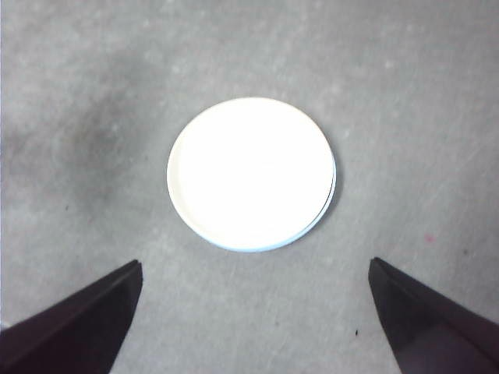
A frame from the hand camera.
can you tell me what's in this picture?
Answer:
a round white object, like a plate or lid, sits on a speckled grey surface, with two dark blurry gripper fingers at the bottom corners.
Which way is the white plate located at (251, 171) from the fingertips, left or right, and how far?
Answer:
Left: 6 millimetres.
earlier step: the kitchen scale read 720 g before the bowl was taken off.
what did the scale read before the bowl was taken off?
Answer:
it read 720 g.
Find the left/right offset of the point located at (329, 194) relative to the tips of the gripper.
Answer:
Right: 86 millimetres.
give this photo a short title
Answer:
white disc on speckled grey
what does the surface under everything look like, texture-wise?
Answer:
it's a dull grey with lots of small pale specks and some darker smudges.
